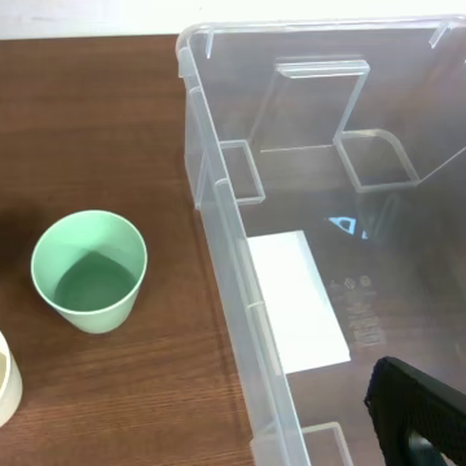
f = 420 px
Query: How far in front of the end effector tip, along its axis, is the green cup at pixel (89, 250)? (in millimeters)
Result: 227 millimeters.
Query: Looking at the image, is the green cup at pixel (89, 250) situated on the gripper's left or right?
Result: Left, judging by the image.
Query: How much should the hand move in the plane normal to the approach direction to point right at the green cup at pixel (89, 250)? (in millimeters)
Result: Move 66 millimeters to the left and 88 millimeters down.
